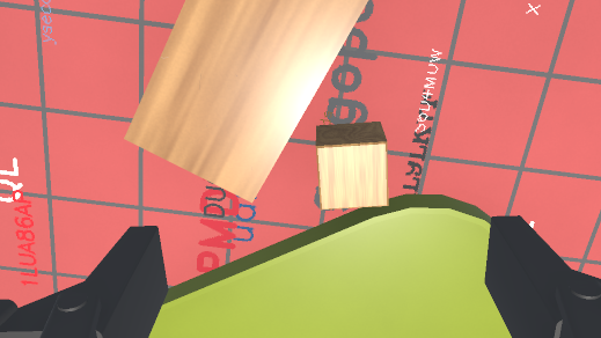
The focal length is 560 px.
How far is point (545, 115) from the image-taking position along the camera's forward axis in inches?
7.85

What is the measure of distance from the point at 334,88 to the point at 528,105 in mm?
70

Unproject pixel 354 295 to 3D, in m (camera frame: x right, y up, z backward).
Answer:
(0.022, -0.052, -0.227)

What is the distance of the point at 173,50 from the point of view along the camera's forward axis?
16.0 cm

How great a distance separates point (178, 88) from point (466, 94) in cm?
10.0

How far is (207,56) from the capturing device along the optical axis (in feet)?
0.53

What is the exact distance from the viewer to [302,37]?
157 mm

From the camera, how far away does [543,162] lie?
20.6cm

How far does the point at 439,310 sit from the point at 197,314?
0.10 metres

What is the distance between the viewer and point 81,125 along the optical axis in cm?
20.6

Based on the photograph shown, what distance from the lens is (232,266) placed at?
0.22m

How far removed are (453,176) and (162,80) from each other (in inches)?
4.40

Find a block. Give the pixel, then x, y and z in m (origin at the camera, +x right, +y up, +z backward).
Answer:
[352, 166], at (0.017, 0.001, -0.184)

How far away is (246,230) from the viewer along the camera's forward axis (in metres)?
0.22

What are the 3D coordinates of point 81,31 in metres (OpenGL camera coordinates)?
(-0.075, 0.047, -0.193)
